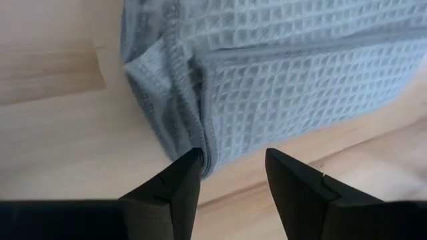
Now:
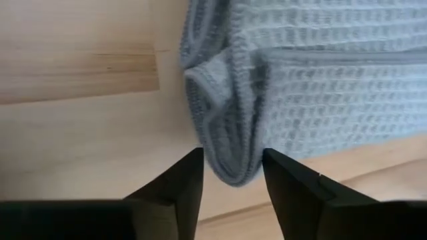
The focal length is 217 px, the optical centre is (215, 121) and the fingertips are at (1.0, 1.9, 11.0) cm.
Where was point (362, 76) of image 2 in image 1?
[311, 65]
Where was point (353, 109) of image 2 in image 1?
[307, 97]
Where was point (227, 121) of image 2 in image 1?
[181, 115]
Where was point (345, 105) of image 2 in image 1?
[298, 95]
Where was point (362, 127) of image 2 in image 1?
[318, 112]
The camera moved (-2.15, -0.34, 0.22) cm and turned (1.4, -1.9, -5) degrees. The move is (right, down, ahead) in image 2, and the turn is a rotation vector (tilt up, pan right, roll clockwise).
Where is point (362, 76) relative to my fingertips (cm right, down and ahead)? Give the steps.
Same point in image 1: (311, 65)
Lens distortion: small
Without the rotation = (311, 65) rotated by (-1.4, 1.9, 5) degrees = (324, 79)
Shift in x = 324 − 362 = -38 px
Pixels from centre = 324 − 215 = 109 px
Depth = (focal length × move right − pixels from centre × move ahead) / shift = (217 × (-2.15) − 109 × 0.22) / (-38) = (-466.55 − 23.98) / (-38) = -490.53 / (-38) = 12.9 cm
Right of the camera ≈ 8.9 cm
Down from the camera ≈ -2.7 cm
Offset = (right, down, depth) − fingertips = (8.9, -2.7, 12.9) − (1.0, 1.9, 11.0) = (7.9, -4.6, 1.9) cm
Between the fingers? no
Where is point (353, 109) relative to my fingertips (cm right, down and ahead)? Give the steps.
Same point in image 1: (307, 97)
Lens distortion: small
Without the rotation = (307, 97) rotated by (-1.4, 1.9, 5) degrees = (317, 111)
Shift in x = 317 − 353 = -36 px
Pixels from centre = 317 − 215 = 102 px
Depth = (focal length × move right − pixels from centre × move ahead) / shift = (217 × (-2.15) − 102 × 0.22) / (-36) = (-466.55 − 22.44) / (-36) = -488.99 / (-36) = 13.6 cm
Right of the camera = (x − centre x) × depth / focal length = (353 − 215) × 13.6 / 217 = 8.6 cm
Down from the camera = (y − centre y) × depth / focal length = (109 − 121) × 13.6 / 217 = -0.8 cm
Offset = (right, down, depth) − fingertips = (8.6, -0.8, 13.6) − (1.0, 1.9, 11.0) = (7.6, -2.7, 2.6) cm
Between the fingers? no
